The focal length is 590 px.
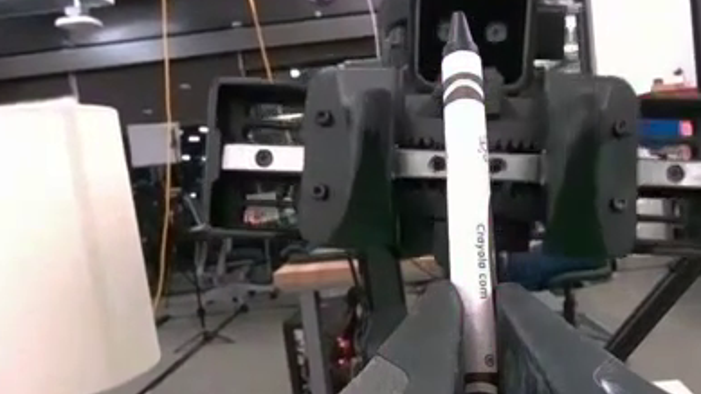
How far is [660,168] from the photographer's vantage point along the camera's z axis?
0.731ft

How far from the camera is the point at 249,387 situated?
2807 millimetres

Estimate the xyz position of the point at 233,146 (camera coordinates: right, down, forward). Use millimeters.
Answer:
(-45, -20, 236)

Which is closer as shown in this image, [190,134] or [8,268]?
[8,268]

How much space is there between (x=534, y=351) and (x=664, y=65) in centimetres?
393.5

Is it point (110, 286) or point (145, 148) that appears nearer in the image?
point (110, 286)

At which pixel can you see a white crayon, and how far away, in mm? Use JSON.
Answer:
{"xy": [467, 234], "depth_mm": 104}

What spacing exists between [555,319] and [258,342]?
351.6 cm

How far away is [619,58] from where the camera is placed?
345.4cm

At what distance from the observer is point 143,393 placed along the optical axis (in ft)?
9.607

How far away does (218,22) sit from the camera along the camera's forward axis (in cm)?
377.3

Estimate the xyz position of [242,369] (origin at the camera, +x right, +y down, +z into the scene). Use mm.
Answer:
(-543, 885, 3051)

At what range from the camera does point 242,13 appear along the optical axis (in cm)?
375.8

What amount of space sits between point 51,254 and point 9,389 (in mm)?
109

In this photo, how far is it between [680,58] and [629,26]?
1.210 ft

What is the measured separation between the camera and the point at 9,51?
3875 millimetres

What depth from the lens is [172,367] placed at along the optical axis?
3225 mm

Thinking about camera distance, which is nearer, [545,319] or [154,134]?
[545,319]
